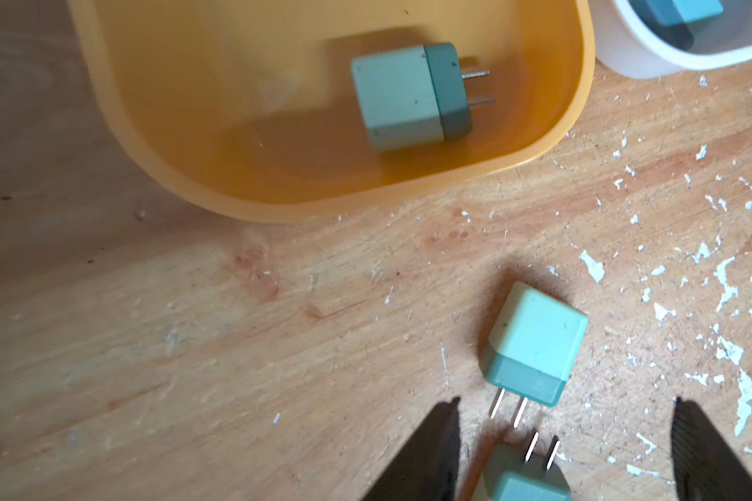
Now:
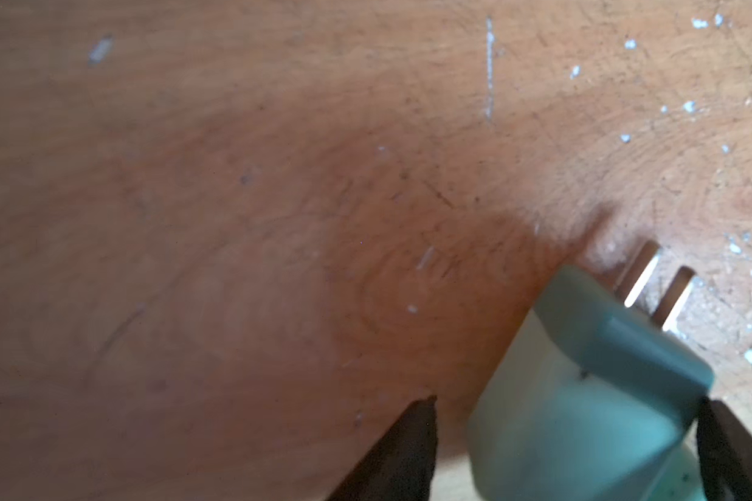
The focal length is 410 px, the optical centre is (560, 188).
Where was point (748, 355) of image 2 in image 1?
[609, 459]
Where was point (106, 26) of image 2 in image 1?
[279, 407]
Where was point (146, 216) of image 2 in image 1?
[300, 485]
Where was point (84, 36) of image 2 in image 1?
[270, 415]
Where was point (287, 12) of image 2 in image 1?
[351, 373]
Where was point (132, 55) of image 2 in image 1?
[290, 415]
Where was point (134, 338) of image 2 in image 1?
out of view
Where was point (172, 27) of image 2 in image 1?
[305, 397]
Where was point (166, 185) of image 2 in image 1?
[308, 468]
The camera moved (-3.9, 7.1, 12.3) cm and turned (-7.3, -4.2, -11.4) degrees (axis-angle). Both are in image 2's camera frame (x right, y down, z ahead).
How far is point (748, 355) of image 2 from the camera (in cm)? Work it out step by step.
Same point in image 1: (609, 459)
Lens distortion: small, but non-square pixels can throw off triangulation
Depth by eye: about 12.7 cm
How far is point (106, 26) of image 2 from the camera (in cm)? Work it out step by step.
Same point in image 1: (279, 407)
Lens distortion: small, but non-square pixels can throw off triangulation
Depth by eye: about 7.8 cm
